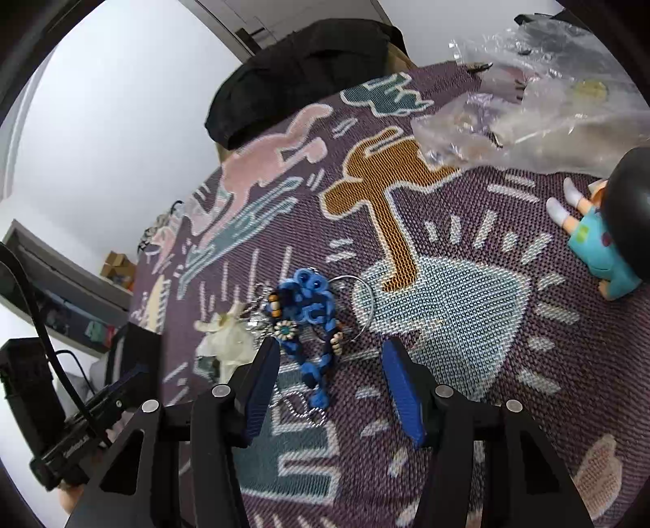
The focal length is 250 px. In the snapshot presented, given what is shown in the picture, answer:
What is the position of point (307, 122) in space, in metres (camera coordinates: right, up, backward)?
(-0.031, 0.225, -0.306)

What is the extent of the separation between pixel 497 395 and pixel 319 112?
373mm

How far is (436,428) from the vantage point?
6.1 centimetres

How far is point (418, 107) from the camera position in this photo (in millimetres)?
233

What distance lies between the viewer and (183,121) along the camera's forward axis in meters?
1.16

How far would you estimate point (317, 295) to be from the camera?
16.8cm

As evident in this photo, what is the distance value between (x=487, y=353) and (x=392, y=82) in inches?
13.74

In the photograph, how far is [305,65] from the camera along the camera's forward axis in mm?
374

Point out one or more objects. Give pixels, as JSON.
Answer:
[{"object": "teal dress", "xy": [597, 240]}, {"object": "blue braided cord", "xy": [310, 320]}]

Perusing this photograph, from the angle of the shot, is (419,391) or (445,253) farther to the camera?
(445,253)

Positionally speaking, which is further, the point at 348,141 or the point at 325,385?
the point at 348,141

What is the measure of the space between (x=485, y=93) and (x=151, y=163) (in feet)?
6.34

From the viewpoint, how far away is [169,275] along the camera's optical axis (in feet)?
1.21

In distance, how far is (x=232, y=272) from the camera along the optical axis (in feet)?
0.85

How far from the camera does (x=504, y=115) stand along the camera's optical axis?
0.13 meters

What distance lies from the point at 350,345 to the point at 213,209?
13.75 inches

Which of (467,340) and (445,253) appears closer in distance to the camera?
(467,340)

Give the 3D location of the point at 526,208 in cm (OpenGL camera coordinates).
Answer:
(13.5, 4.9, -12.6)
